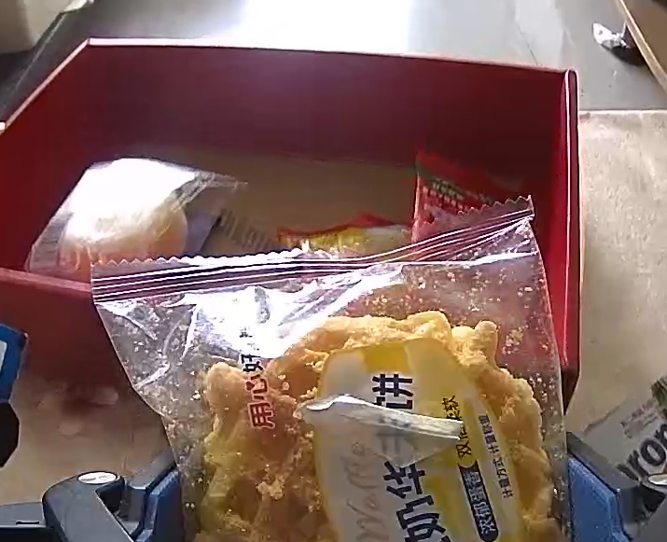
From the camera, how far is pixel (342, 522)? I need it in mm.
Roughly 109 millimetres.

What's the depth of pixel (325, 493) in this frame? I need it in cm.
11.1 centimetres.

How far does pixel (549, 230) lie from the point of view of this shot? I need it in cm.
Close to 29.4 centimetres.

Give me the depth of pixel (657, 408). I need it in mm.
Pixel (657, 408) sits about 252 millimetres away.

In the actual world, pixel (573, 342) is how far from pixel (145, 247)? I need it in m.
Estimated: 0.169 metres.

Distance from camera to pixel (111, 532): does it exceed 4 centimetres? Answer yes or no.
yes

